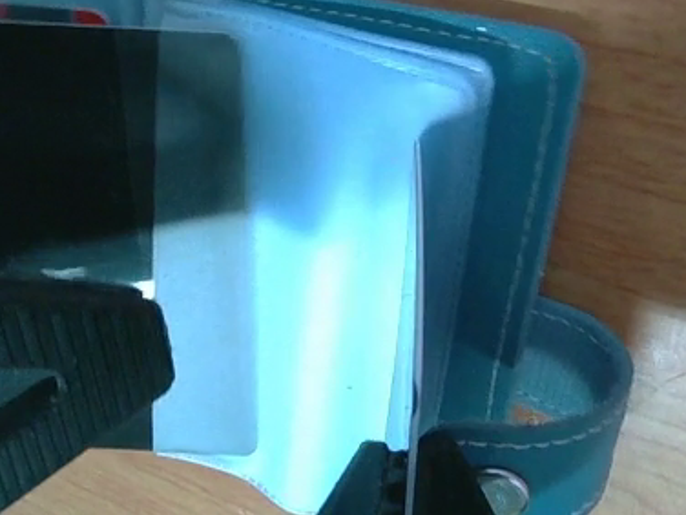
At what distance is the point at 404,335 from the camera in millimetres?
121

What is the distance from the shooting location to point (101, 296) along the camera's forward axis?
97 mm

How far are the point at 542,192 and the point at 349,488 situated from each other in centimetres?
5.4

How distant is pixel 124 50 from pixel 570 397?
0.094 meters

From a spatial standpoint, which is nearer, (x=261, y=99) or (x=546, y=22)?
(x=546, y=22)

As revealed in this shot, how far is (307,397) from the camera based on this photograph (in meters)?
0.139

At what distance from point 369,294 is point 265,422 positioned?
1.67 inches

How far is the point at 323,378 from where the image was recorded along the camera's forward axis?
0.443ft

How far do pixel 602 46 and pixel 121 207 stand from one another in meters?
0.087

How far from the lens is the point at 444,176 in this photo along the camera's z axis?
10.8 cm

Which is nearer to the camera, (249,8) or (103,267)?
(249,8)

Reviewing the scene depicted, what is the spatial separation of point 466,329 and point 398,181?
2.8cm

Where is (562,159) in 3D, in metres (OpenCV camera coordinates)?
(0.033, -0.014, 0.103)

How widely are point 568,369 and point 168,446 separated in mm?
87

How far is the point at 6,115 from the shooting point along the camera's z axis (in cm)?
12.2

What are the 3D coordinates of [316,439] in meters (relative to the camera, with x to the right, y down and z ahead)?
(-0.005, 0.035, 0.142)

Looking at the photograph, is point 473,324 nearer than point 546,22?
No

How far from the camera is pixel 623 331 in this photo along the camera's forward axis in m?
0.110

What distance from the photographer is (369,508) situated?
71mm

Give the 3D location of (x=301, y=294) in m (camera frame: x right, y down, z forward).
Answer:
(-0.007, 0.007, 0.130)

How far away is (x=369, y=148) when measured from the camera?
0.111 meters
